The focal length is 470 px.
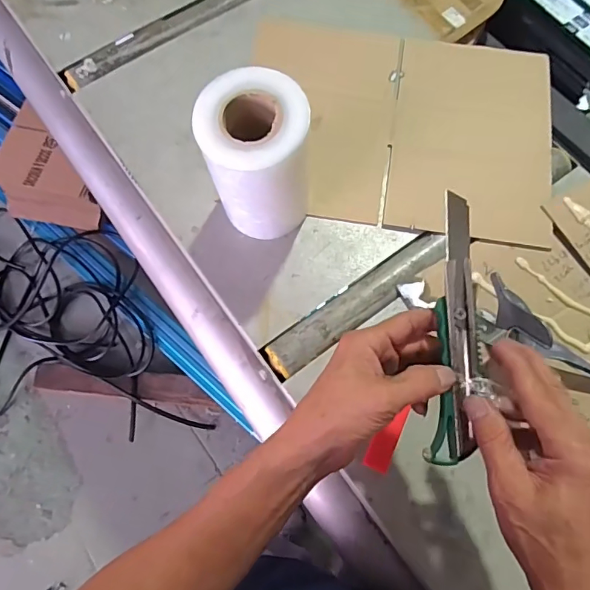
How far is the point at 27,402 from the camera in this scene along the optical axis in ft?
4.728

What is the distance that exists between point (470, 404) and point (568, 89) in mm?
1480

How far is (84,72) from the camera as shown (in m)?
0.638

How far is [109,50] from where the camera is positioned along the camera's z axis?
0.653 meters

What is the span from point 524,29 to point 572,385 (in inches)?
53.87

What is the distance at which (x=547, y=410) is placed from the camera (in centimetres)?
30.0

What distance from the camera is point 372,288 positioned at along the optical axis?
0.533m

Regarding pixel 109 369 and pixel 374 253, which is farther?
pixel 109 369

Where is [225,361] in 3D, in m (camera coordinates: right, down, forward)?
(-0.088, 0.084, 0.597)

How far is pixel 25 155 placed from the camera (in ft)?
4.513

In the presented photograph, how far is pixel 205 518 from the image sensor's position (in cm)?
32.6

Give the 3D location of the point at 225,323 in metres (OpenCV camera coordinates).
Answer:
(-0.086, 0.036, 0.592)

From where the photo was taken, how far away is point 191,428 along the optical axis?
1412 millimetres

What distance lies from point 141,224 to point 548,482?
1.807 feet

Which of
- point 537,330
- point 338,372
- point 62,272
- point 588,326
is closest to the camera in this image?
point 338,372

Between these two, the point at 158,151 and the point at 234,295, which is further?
the point at 158,151

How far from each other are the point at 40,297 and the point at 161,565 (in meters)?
1.427

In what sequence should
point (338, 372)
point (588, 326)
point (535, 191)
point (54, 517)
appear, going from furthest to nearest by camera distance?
point (54, 517), point (535, 191), point (588, 326), point (338, 372)

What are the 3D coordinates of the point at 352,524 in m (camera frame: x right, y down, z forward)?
(0.063, 0.253, 0.524)

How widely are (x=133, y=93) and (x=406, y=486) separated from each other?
0.582m

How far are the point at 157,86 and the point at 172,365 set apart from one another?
0.927 meters

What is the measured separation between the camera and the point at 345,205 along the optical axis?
0.570 meters

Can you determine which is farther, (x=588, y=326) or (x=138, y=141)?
(x=138, y=141)
